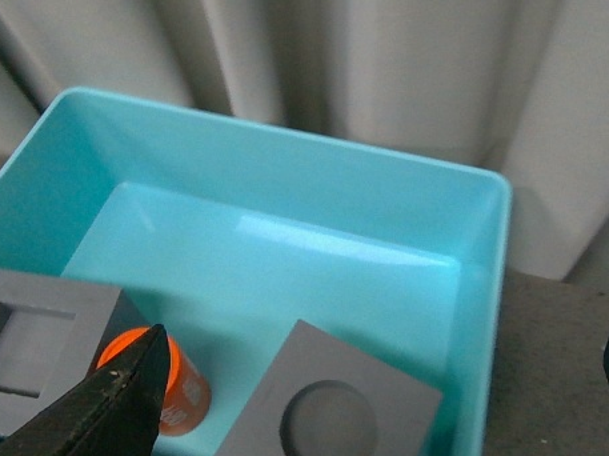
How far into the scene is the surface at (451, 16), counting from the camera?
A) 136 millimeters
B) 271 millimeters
B

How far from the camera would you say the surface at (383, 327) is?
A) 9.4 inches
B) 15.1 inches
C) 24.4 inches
B

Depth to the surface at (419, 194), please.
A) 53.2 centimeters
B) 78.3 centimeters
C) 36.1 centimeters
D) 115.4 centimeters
C

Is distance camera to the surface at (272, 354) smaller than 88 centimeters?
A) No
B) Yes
B

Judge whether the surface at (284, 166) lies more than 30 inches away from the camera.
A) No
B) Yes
A

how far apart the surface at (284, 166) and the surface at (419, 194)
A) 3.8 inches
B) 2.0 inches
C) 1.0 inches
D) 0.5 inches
A

